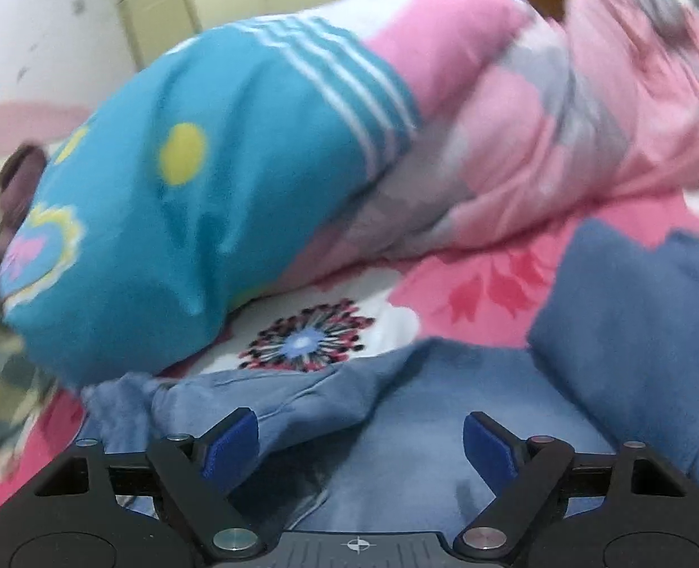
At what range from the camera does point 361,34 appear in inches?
15.04

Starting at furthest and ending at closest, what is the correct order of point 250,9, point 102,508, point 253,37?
point 250,9 > point 253,37 > point 102,508

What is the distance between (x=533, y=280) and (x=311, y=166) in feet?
0.751

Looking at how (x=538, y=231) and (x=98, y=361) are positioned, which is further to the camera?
(x=538, y=231)

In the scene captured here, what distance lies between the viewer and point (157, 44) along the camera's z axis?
1.677 m

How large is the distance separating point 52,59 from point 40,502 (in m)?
1.611

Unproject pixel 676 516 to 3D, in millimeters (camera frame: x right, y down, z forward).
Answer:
(60, 41, 50)

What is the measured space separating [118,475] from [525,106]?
48.4 cm

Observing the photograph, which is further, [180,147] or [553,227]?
[553,227]

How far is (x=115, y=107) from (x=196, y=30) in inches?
67.80

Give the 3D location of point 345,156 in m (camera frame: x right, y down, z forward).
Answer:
(-0.004, -0.114, 0.365)

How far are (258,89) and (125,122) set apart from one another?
134 mm

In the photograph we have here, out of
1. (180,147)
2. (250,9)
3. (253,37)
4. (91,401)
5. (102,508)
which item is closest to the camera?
(102,508)

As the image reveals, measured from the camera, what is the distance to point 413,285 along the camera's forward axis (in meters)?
0.419

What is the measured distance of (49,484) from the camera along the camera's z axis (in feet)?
0.223

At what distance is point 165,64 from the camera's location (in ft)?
1.253

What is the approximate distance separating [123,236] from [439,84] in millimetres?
337

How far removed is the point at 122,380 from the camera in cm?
28.8

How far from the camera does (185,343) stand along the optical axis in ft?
1.258

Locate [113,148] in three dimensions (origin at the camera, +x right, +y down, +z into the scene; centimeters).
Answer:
(-22.0, -13.1, 33.5)

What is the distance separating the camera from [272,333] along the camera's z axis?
1.377 ft

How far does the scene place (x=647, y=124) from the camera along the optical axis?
0.423 m
